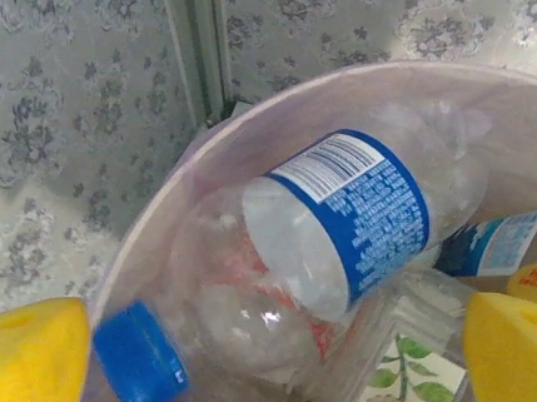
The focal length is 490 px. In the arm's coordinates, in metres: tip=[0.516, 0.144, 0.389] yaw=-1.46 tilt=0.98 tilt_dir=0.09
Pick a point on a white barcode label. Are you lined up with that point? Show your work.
White barcode label: at (342, 157)
Spot straight below the gripper: (265, 374)
Offset right in the picture ≈ 0.025 m
Offset up in the picture ≈ 0.065 m
Picture right, in the arm's axes = (cos(yaw), sin(yaw)) = (cos(-1.46), sin(-1.46)) = (0.111, -0.994)
Picture up, in the arm's axes = (-sin(yaw), cos(yaw)) = (0.994, 0.111)
Move = offset right × picture right + offset up × picture up = 0.025 × (0.111, -0.994) + 0.065 × (0.994, 0.111) = (0.067, -0.018) m
Target = tip + move = (0.516, 0.144) + (0.067, -0.018) = (0.583, 0.126) m
Distance to move = √(0.067² + (-0.018)²) = 0.069 m
Lined up (within 0.02 m)? 0.069 ≥ 0.02, so no
